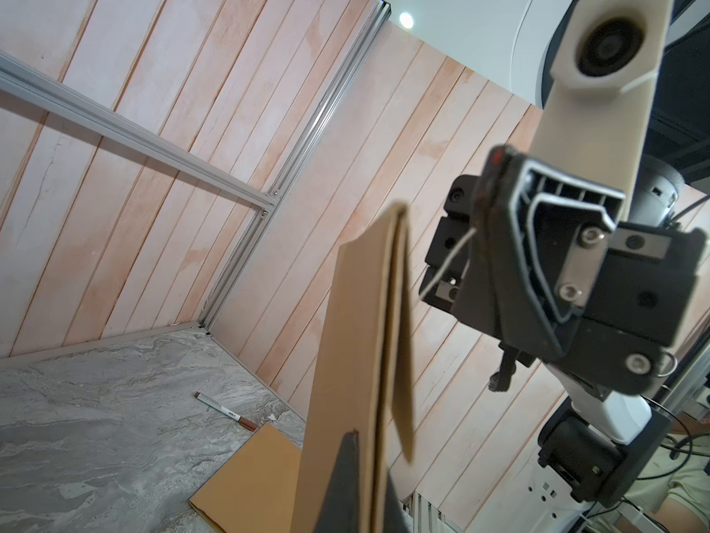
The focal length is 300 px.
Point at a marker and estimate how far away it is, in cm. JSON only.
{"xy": [203, 398], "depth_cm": 59.4}
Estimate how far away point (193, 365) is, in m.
0.660
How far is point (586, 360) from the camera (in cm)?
11.2
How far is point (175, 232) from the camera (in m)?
0.628
